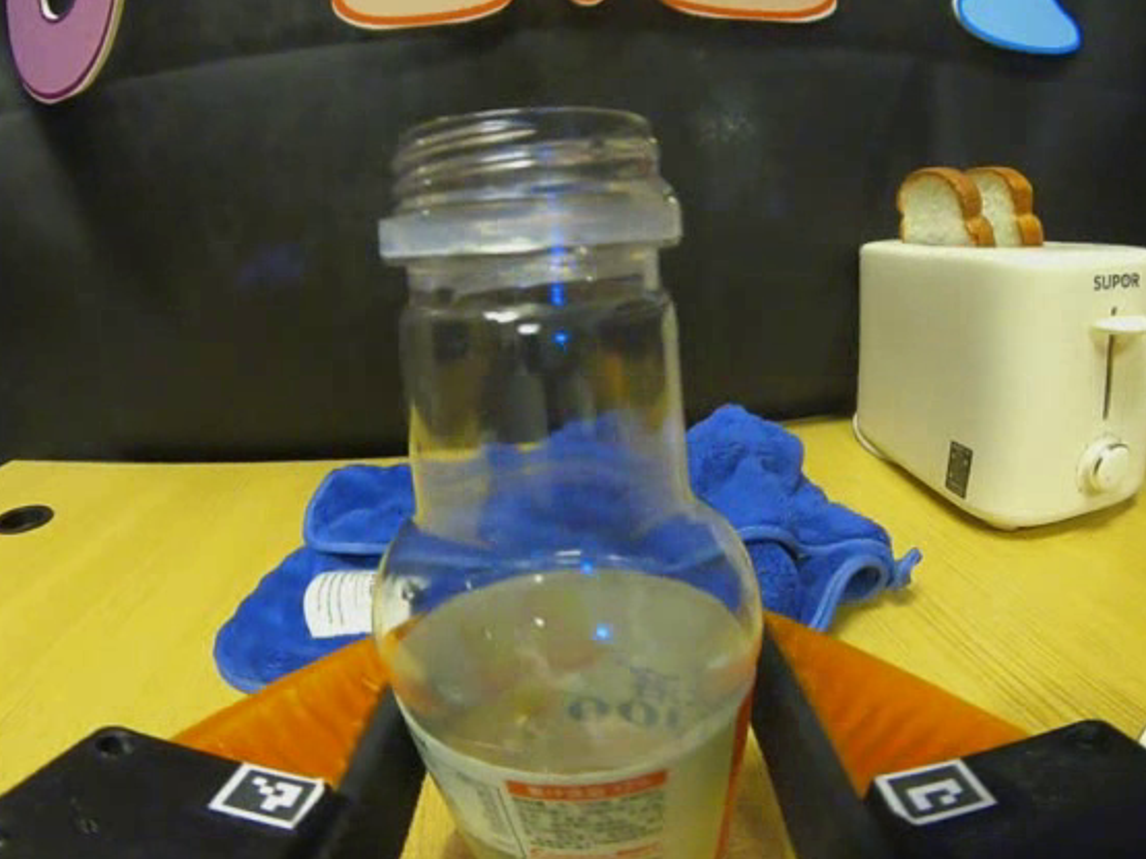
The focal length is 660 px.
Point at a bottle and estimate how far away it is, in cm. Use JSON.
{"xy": [564, 577], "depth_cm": 8.6}
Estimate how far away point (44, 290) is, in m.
0.378
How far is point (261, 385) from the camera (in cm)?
42.2
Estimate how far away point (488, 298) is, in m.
0.081
